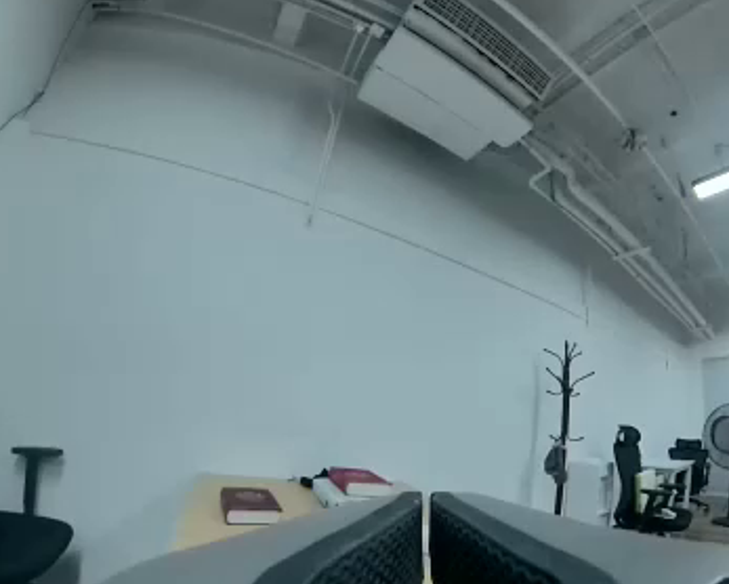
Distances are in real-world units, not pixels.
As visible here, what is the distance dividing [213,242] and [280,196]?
41.4cm

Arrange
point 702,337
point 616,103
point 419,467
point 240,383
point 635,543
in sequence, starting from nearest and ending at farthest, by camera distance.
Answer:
point 635,543 → point 240,383 → point 419,467 → point 616,103 → point 702,337

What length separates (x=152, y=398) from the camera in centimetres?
117.1

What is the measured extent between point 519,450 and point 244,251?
2.061 m

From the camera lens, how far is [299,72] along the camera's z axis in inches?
74.90

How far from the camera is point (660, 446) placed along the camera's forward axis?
2757 millimetres

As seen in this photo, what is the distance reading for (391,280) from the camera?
5.789 ft

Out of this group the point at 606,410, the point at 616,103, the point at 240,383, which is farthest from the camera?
the point at 606,410

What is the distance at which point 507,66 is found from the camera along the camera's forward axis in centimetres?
144.5

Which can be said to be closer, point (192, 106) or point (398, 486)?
point (398, 486)

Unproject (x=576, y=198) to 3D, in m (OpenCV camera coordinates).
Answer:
(1.496, -0.729, 1.979)

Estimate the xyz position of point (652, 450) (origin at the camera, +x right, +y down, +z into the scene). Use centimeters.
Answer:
(352.7, 188.6, 263.3)

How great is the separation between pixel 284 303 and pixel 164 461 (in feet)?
2.810

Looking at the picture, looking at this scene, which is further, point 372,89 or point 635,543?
point 372,89

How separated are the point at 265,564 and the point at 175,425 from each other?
4.693 ft

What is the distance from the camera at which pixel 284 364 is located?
142.0 centimetres

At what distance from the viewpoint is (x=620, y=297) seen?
2.950 m

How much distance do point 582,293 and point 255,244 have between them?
2788mm

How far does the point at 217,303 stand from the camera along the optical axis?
1382 millimetres

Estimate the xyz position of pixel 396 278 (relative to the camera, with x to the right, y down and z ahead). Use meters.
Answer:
(0.174, -0.078, 1.778)

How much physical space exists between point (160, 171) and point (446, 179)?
172.2cm

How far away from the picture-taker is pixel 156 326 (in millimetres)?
1256

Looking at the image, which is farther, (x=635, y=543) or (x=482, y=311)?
(x=482, y=311)
